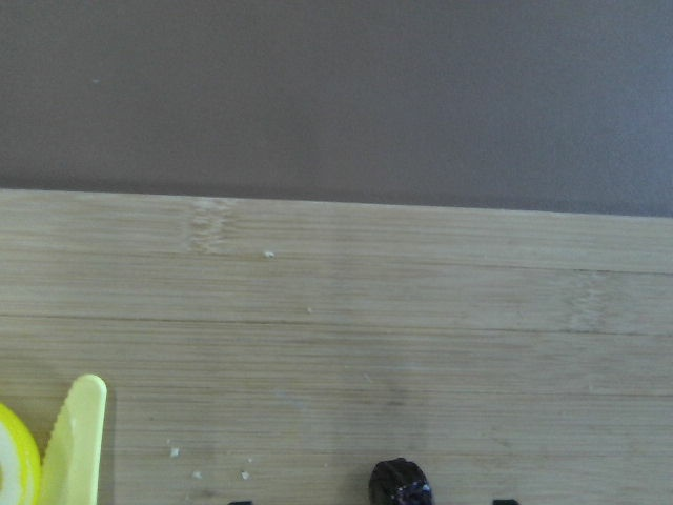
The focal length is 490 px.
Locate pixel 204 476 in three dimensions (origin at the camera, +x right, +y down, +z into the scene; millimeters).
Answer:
(-46, 77, 171)

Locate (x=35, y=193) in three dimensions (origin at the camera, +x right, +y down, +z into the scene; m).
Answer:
(-0.100, -0.021, 0.162)

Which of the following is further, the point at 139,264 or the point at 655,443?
the point at 655,443

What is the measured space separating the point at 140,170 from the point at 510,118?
14.1 centimetres

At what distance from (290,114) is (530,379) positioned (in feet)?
0.436

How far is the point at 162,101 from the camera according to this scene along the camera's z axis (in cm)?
17.9

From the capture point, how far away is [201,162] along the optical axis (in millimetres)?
180

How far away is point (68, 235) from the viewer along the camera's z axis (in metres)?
0.162

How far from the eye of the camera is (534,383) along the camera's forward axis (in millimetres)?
182

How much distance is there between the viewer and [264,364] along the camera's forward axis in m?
0.172

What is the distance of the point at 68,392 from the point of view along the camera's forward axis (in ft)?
0.528

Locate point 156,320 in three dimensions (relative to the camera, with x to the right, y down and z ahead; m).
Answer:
(-0.061, 0.022, 0.166)

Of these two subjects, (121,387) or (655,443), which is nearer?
(121,387)

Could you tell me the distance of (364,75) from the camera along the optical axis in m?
0.184

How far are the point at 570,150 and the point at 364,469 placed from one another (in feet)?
0.473

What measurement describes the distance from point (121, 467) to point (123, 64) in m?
0.143

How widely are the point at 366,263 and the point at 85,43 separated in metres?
0.129

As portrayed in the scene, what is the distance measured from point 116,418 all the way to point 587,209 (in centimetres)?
18.9

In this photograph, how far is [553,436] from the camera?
18.4cm

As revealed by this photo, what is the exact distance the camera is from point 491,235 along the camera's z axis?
0.586 feet
